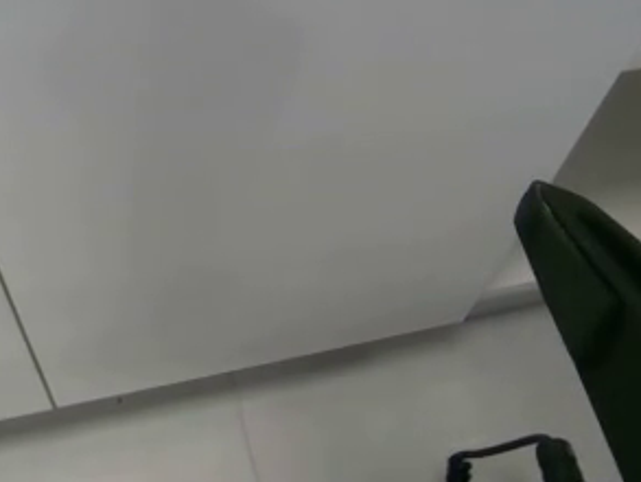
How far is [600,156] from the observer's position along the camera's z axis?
2.700ft

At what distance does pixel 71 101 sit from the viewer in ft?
1.002

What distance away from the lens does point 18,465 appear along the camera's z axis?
63.8 centimetres

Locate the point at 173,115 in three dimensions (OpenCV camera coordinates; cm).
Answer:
(-6.9, -5.9, 33.5)

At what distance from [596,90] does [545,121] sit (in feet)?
0.101

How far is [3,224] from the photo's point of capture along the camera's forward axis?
0.355m

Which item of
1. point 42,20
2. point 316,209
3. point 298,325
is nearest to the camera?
point 42,20

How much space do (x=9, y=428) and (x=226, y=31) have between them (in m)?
0.513

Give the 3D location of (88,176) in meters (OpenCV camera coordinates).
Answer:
(-0.116, -0.032, 0.349)

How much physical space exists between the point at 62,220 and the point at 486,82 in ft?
0.773

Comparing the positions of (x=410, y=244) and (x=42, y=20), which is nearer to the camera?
(x=42, y=20)

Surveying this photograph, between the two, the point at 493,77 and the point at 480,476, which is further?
the point at 480,476

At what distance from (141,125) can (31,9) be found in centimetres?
8.2

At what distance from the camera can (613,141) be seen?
33.09 inches

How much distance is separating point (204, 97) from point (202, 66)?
19 mm

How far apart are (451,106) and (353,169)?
63 millimetres

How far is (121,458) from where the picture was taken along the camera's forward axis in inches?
26.04

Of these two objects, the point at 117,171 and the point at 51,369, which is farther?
the point at 51,369

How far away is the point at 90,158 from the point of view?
0.340 meters

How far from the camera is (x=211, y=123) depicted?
0.349 meters

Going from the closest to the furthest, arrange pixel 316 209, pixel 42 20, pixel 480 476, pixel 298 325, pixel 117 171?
pixel 42 20 < pixel 117 171 < pixel 316 209 < pixel 298 325 < pixel 480 476

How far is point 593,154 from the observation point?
2.694 feet

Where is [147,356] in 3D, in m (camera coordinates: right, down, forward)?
(-0.131, 0.088, 0.534)
